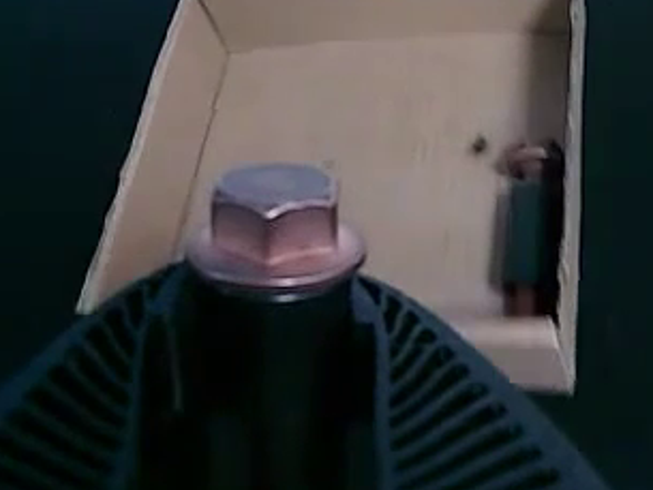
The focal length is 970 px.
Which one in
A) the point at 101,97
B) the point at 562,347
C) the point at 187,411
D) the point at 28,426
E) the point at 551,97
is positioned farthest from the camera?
the point at 101,97

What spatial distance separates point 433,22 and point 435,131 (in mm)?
48

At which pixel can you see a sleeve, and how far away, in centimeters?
(262,433), 12.6 centimeters

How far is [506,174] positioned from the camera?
0.34 meters

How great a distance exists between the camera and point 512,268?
324mm

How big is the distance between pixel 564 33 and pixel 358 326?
0.880 feet

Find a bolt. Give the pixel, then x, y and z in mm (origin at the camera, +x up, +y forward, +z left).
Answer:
[272, 225], at (2, 115, 6)

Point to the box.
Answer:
(159, 155)

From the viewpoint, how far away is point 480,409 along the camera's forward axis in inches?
4.13

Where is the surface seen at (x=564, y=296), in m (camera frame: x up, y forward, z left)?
(-0.015, 0.292, -0.070)

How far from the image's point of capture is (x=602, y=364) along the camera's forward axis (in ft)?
1.01

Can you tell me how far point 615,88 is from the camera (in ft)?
1.15

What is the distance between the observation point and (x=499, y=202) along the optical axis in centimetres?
33.9

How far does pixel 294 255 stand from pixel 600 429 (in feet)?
0.68

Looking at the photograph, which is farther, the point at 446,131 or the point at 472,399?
the point at 446,131

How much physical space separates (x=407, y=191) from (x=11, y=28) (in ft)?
0.75

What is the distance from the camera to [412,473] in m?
0.10

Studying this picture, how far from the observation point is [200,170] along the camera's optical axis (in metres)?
0.38

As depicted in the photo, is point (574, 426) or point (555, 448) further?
point (574, 426)

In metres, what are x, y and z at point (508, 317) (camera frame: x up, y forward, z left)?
(-0.023, 0.319, -0.058)
